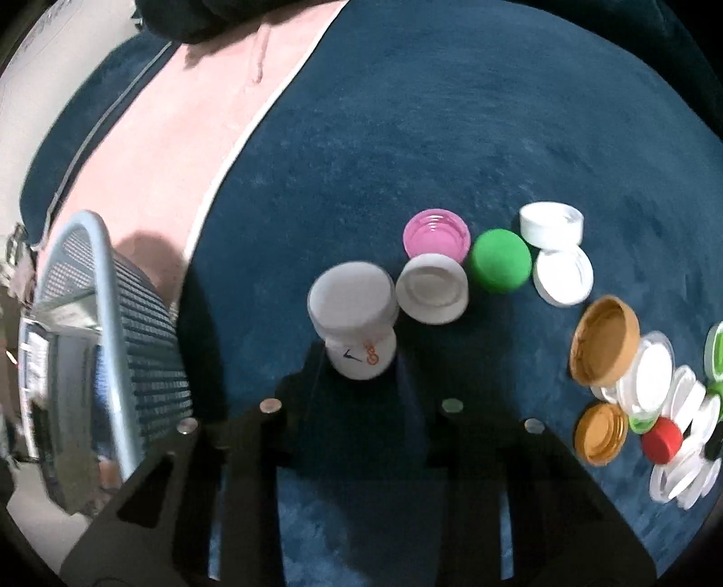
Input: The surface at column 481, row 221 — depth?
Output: Close to 12 cm.
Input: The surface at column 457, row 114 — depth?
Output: Close to 14 cm.
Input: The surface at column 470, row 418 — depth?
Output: Close to 7 cm.
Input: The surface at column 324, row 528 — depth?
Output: Close to 11 cm.
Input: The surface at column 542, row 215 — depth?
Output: Close to 10 cm.
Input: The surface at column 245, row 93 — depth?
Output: Close to 20 cm.
